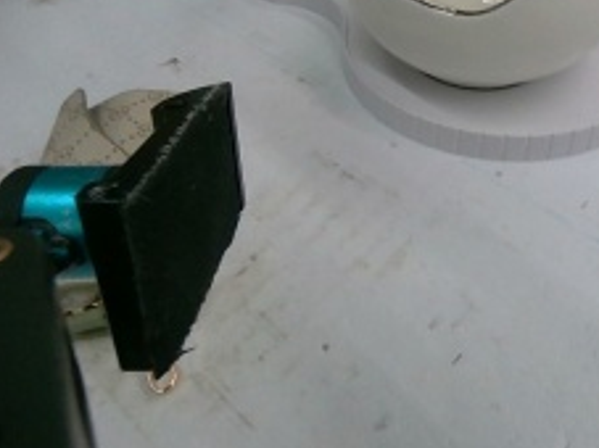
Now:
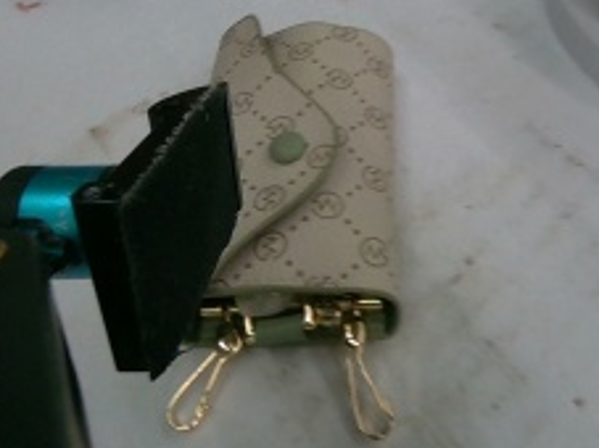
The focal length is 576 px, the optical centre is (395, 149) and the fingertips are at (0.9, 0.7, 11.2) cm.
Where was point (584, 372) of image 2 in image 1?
[333, 325]
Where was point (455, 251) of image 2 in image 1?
[243, 252]
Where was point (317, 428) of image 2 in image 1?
[120, 392]
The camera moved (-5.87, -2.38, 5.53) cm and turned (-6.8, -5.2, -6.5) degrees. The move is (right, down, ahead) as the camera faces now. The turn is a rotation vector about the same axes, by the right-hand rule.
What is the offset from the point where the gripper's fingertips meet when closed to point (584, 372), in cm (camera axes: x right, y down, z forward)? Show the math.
Same point in image 1: (333, 325)
Lens distortion: small
Corrected for the turn = (333, 325) rotated by (6.8, 5.2, 6.5) degrees = (371, 247)
Shift in x = 371 - 584 = -213 px
Pixels from centre = 371 - 395 = -24 px
Depth = (focal length * move right - pixels from centre * move ahead) / shift = (576 * (-5.87) - (-24) * 5.53) / (-213) = (-3381.12 - (-132.72)) / (-213) = -3248.4 / (-213) = 15.3 cm
Right of the camera = (x - centre x) * depth / focal length = (584 - 395) * 15.3 / 576 = 5.0 cm
Down from the camera = (y - centre y) * depth / focal length = (372 - 149) * 15.3 / 576 = 5.9 cm
Offset = (right, down, depth) - fingertips = (5.0, 5.9, 15.3) - (0.9, 0.7, 11.2) = (4.1, 5.2, 4.1) cm
Would closing now pinch that exact spot? no
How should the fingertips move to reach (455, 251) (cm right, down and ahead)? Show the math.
Same point in image 1: (243, 252)
Lens distortion: small
Corrected for the turn = (243, 252) rotated by (6.8, 5.2, 6.5) degrees = (293, 167)
Shift in x = 293 - 455 = -162 px
Pixels from centre = 293 - 395 = -102 px
Depth = (focal length * move right - pixels from centre * move ahead) / shift = (576 * (-5.87) - (-102) * 5.53) / (-162) = (-3381.12 - (-564.06)) / (-162) = -2817.06 / (-162) = 17.4 cm
Right of the camera = (x - centre x) * depth / focal length = (455 - 395) * 17.4 / 576 = 1.8 cm
Down from the camera = (y - centre y) * depth / focal length = (251 - 149) * 17.4 / 576 = 3.1 cm
Offset = (right, down, depth) - fingertips = (1.8, 3.1, 17.4) - (0.9, 0.7, 11.2) = (0.9, 2.4, 6.2) cm
Would closing now pinch that exact spot? no
